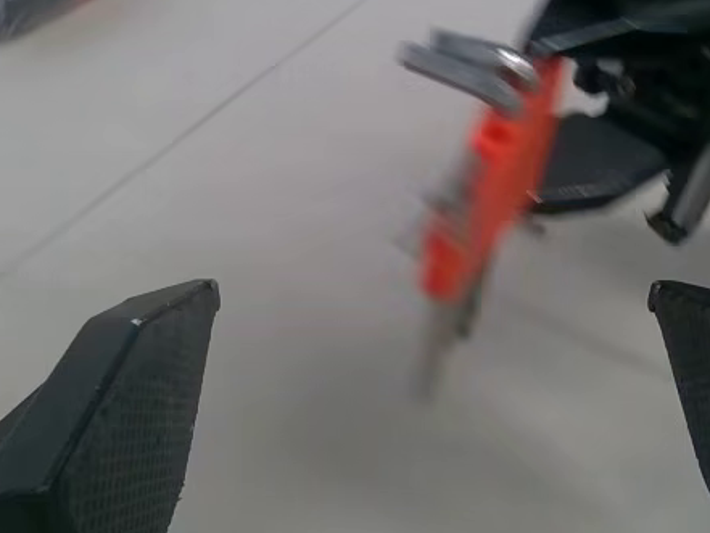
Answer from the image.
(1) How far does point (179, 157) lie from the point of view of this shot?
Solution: 33.8 cm.
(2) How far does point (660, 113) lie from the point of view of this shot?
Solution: 16.6 cm.
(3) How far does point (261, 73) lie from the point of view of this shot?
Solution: 41.0 cm.
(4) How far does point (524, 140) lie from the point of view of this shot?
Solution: 11.3 cm.
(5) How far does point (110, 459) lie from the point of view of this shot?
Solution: 6.6 cm.
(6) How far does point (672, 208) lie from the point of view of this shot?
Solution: 17.6 cm.
